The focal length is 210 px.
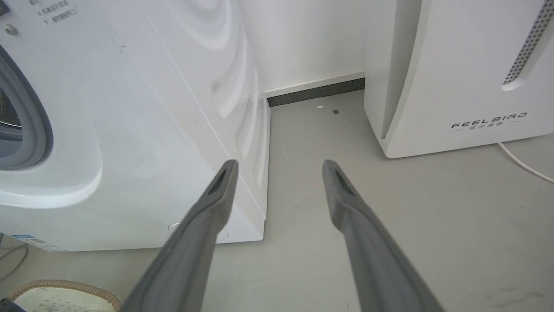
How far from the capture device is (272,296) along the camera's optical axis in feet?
1.289

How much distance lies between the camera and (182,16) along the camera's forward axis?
0.259 m

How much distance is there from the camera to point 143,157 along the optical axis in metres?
0.252

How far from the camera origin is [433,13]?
27.1 centimetres

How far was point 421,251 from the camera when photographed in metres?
0.378

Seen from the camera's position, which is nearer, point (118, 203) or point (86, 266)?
point (118, 203)

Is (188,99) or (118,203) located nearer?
(188,99)

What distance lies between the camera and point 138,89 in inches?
7.31

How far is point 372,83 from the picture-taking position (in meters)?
0.513

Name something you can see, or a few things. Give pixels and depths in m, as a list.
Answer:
- plain white appliance [454, 78]: 0.340 m
- washing machine [130, 130]: 0.221 m

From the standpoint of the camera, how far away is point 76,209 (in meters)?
0.358

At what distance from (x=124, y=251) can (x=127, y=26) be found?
578mm

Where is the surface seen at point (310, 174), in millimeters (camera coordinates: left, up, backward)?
(-91, -55, -560)

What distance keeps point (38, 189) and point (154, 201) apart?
8.98 inches

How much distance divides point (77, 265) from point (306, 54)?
890mm

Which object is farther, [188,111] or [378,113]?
[378,113]

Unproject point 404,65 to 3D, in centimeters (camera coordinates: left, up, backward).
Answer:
(-22.5, 15.5, -36.7)

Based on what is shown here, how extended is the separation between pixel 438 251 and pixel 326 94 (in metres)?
0.568
